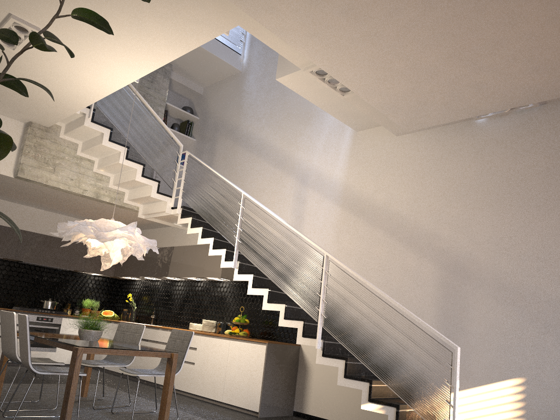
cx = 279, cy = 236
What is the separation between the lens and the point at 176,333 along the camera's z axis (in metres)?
5.40

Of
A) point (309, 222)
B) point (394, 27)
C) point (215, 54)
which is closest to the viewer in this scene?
point (394, 27)

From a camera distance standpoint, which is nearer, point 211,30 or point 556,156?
point 211,30

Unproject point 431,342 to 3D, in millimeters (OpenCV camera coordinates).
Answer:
(1293, 906, 4139)

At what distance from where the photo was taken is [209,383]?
21.3 ft

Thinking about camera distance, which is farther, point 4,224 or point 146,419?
point 4,224

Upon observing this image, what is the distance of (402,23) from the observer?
371 centimetres

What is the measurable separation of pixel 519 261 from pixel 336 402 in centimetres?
262

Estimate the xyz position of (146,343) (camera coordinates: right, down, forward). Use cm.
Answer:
(-212, 171, 771)

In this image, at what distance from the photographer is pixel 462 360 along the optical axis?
486 cm

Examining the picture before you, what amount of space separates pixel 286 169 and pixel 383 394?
12.3 feet

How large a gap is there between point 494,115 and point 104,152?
5321 millimetres

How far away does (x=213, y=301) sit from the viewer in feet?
25.4

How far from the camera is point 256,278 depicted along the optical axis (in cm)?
592

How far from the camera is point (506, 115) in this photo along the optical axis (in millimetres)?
5108

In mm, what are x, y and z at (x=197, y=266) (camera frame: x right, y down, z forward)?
(-1302, 465, 7661)

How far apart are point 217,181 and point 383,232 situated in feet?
7.96

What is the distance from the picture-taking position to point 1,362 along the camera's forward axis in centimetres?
515

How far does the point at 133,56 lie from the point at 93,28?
1.59ft

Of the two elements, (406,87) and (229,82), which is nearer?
(406,87)

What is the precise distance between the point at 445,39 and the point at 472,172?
181 cm

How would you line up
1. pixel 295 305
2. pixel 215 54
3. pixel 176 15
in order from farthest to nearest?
pixel 215 54
pixel 295 305
pixel 176 15

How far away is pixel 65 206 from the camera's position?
8429 millimetres
